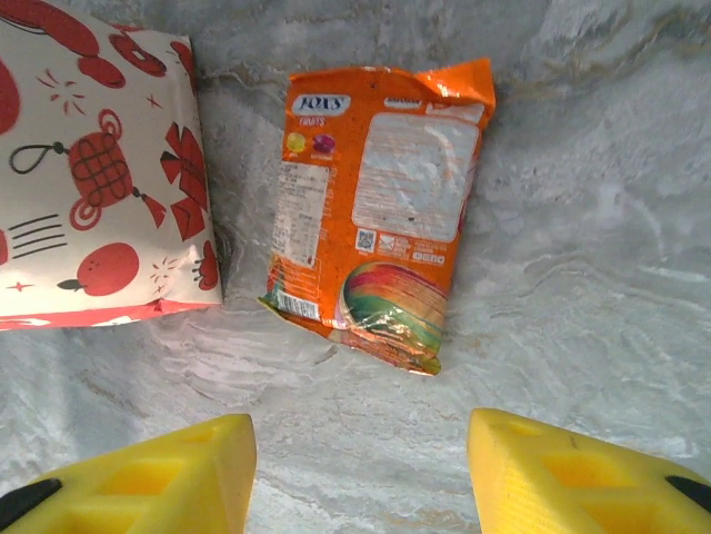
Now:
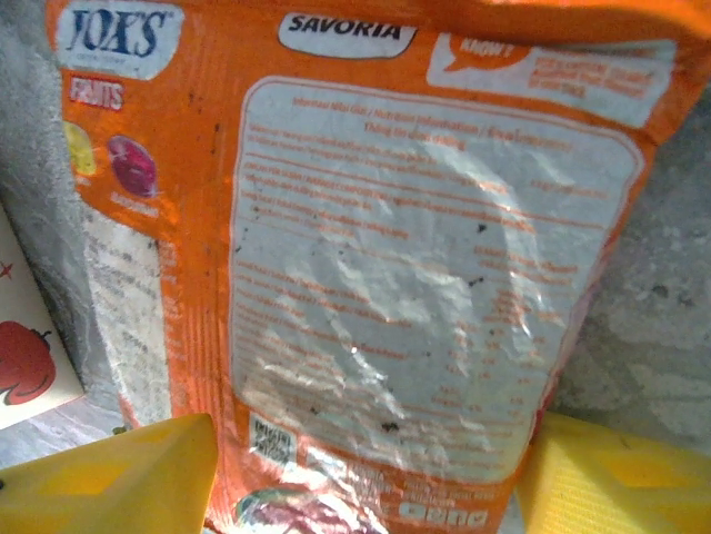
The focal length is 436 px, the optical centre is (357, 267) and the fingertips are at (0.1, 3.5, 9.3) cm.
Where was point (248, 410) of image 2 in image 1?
[357, 228]
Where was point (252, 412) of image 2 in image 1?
[359, 228]
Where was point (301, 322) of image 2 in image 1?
[383, 184]
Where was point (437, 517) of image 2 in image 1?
[426, 258]
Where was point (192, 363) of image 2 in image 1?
[335, 215]
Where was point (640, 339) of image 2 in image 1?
[495, 200]
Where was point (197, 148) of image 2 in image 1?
[353, 134]
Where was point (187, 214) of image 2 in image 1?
[345, 155]
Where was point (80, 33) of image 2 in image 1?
[306, 104]
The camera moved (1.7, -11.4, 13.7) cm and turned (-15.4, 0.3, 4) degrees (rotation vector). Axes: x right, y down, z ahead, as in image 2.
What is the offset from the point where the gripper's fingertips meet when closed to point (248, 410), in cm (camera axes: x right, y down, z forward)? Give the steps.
Same point in image 1: (357, 228)
Lens distortion: small
Without the rotation = (357, 228) rotated by (15.4, -0.3, -4) degrees = (347, 104)
Shift in y = 104 - 410 = -306 px
Pixels from centre = 104 - 267 = -163 px
Depth = (focal length * move down - pixels from centre * move ahead) / shift = (436 * (-11.4) - (-163) * 13.7) / (-306) = (-4970.4 - (-2233.1)) / (-306) = -2737.3 / (-306) = 8.9 cm
Right of the camera = (x - centre x) * depth / focal length = (248 - 357) * 8.9 / 436 = -2.2 cm
Down from the camera = (y - centre y) * depth / focal length = (410 - 267) * 8.9 / 436 = 2.9 cm
Offset = (right, down, depth) - fingertips = (-2.2, 2.9, 8.9) - (0.1, 3.5, 9.3) = (-2.3, -0.6, -0.4) cm
Between the fingers? maybe
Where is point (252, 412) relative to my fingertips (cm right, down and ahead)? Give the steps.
Same point in image 1: (359, 228)
Lens distortion: small
Without the rotation = (359, 228) rotated by (15.4, -0.3, -4) degrees = (350, 104)
Shift in y = 104 - 412 = -308 px
Pixels from centre = 104 - 267 = -163 px
Depth = (focal length * move down - pixels from centre * move ahead) / shift = (436 * (-11.4) - (-163) * 13.7) / (-308) = (-4970.4 - (-2233.1)) / (-308) = -2737.3 / (-308) = 8.9 cm
Right of the camera = (x - centre x) * depth / focal length = (252 - 357) * 8.9 / 436 = -2.1 cm
Down from the camera = (y - centre y) * depth / focal length = (412 - 267) * 8.9 / 436 = 3.0 cm
Offset = (right, down, depth) - fingertips = (-2.1, 3.0, 8.9) - (0.1, 3.5, 9.3) = (-2.2, -0.5, -0.4) cm
Between the fingers? maybe
